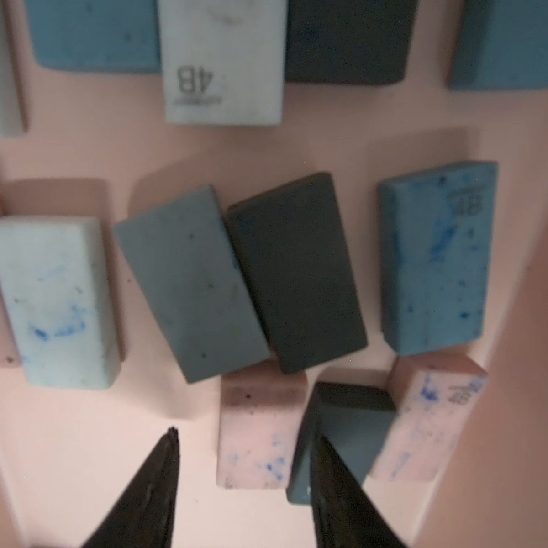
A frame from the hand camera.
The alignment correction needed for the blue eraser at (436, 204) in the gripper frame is 4 cm right and 7 cm up.
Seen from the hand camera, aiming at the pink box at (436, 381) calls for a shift up.
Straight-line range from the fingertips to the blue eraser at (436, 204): 8 cm.
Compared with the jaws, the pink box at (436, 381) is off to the right.
